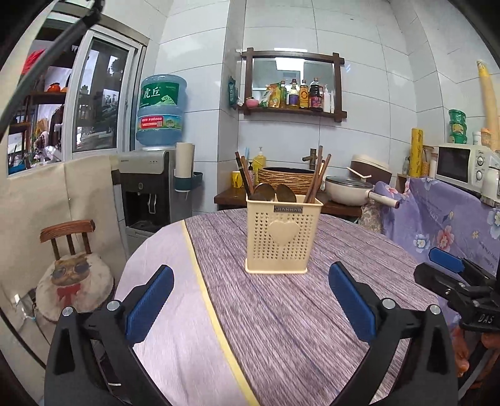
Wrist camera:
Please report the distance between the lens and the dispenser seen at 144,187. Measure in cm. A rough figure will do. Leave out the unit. 83
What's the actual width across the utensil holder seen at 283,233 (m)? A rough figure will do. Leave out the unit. 0.13
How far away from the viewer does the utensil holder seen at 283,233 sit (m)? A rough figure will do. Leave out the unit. 0.35
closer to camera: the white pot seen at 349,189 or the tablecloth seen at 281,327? tablecloth
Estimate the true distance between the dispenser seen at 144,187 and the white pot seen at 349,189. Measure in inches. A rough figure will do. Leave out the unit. 40
